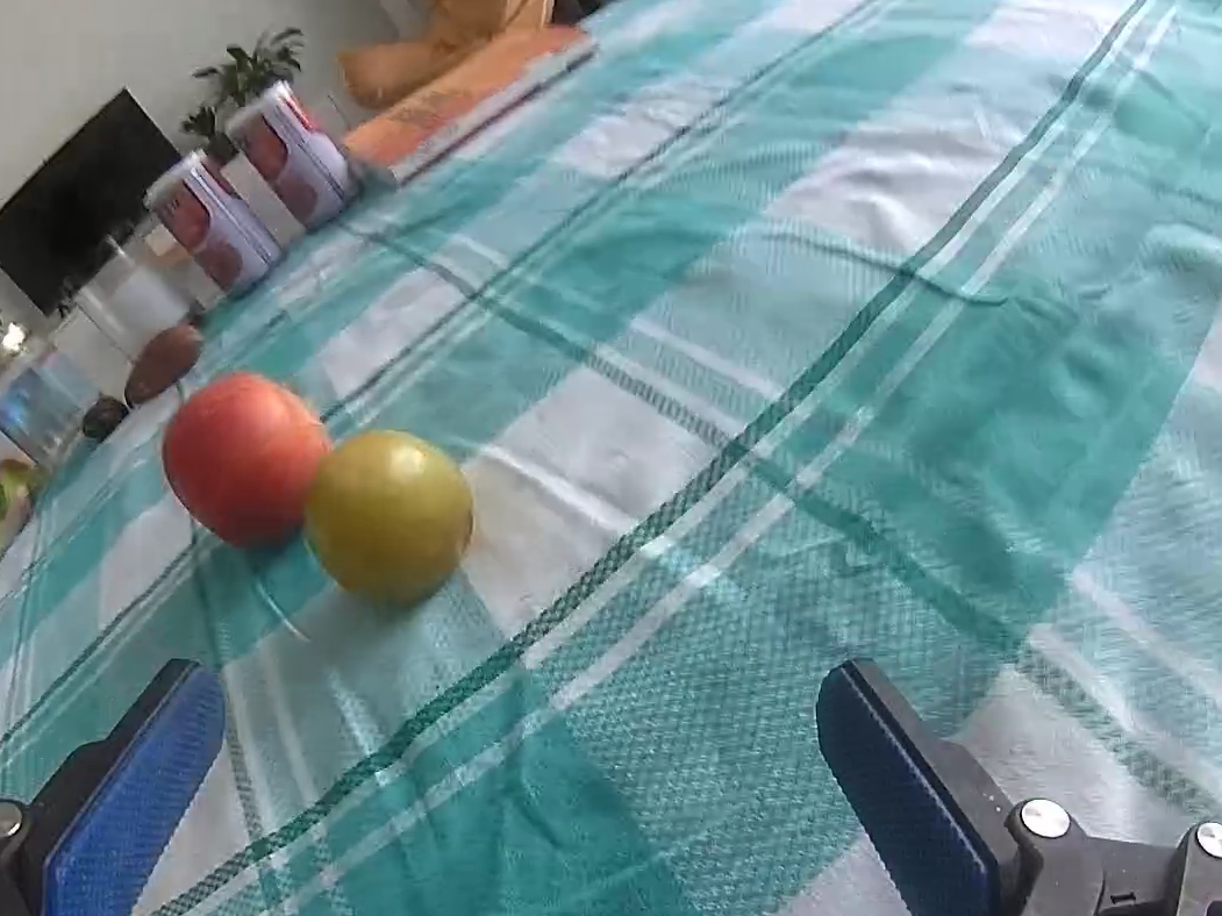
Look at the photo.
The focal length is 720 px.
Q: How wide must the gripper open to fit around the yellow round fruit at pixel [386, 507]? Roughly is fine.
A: 5 centimeters
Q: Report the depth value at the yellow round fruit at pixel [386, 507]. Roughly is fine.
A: 19 centimeters
